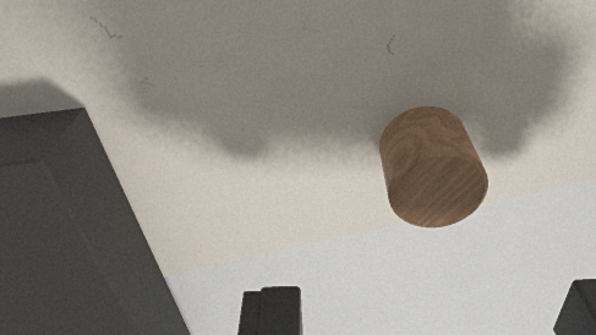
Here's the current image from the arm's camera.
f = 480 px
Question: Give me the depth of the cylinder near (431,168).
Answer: 12.7 cm

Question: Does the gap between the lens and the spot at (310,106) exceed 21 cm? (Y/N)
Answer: N

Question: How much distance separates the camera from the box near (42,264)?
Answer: 14.9 cm

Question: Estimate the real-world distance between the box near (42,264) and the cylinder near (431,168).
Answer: 11.8 cm

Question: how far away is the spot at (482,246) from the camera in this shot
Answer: 18.0 cm

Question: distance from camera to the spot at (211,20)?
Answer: 13.4 cm

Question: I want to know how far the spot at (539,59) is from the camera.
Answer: 13.6 cm

